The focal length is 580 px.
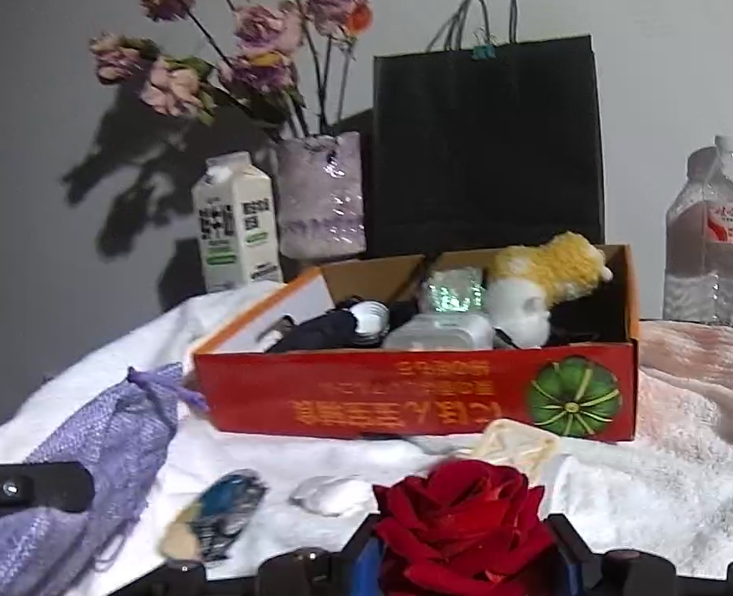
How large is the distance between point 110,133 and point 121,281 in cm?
27.5

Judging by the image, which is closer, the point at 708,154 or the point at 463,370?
the point at 463,370

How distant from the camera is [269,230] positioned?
2.334 feet

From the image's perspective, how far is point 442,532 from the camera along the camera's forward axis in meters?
0.110

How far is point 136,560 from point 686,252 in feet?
2.051

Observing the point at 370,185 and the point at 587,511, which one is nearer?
the point at 587,511

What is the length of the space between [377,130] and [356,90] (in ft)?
0.460

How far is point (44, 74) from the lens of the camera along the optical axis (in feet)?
3.345

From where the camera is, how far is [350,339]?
1.699ft

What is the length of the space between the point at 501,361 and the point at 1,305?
139.0 cm

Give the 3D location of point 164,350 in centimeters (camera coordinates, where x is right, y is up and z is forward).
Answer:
(-18.8, -4.3, 51.6)

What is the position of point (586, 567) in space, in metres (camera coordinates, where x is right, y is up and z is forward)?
(0.037, -0.046, 0.088)

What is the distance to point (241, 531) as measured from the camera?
283 millimetres

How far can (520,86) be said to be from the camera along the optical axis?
21.91 inches

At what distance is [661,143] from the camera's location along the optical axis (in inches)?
23.15

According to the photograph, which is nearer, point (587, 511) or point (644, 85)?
point (587, 511)

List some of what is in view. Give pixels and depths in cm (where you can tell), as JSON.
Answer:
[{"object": "black paper bag", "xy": [487, 145], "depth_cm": 58.5}, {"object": "flower vase", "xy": [320, 201], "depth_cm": 67.0}, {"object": "pouch", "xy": [88, 451]}, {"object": "open red cardboard box", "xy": [419, 397], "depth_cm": 36.4}, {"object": "milk carton", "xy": [232, 233], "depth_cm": 67.1}]

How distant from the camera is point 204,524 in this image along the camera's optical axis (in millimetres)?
285
